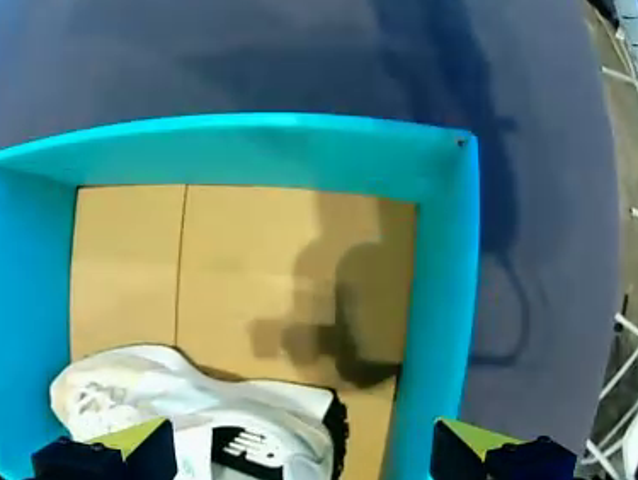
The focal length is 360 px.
The shoe @ <242, 441> and the spot at <468, 75> sit about 40.2 centimeters from each other.
The image puts the spot at <415, 262> at a depth of 29.6 centimeters.
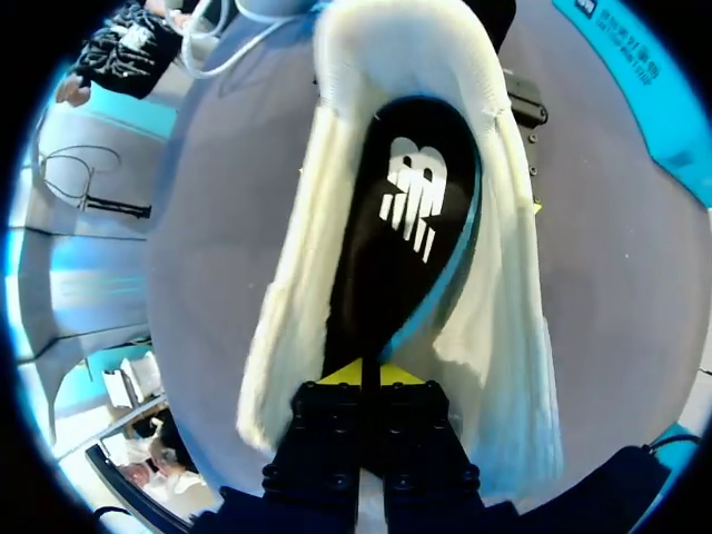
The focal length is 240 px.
The spot at <299, 421> and the black insole @ <401, 223> sit about 10.1 centimeters from each other.
The image puts the black insole @ <401, 223> at a depth of 11.8 centimeters.
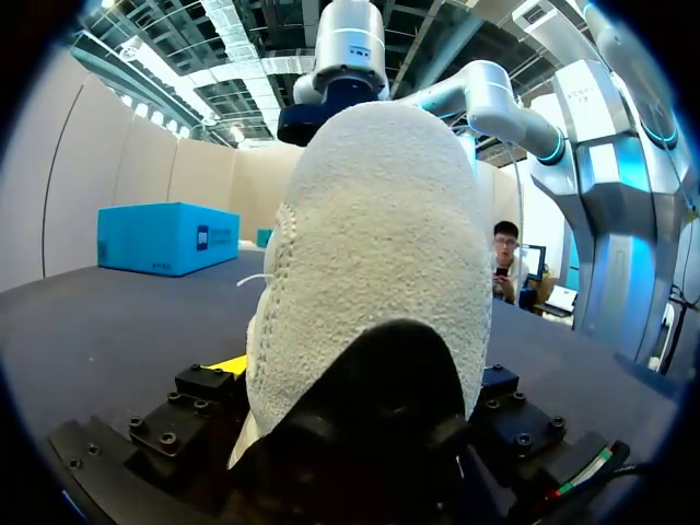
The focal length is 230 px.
The white shoe @ <376, 251> and the blue shoebox @ <166, 237> sit about 44.4 centimeters from each other.
The image puts the blue shoebox @ <166, 237> at a depth of 33.4 centimeters.
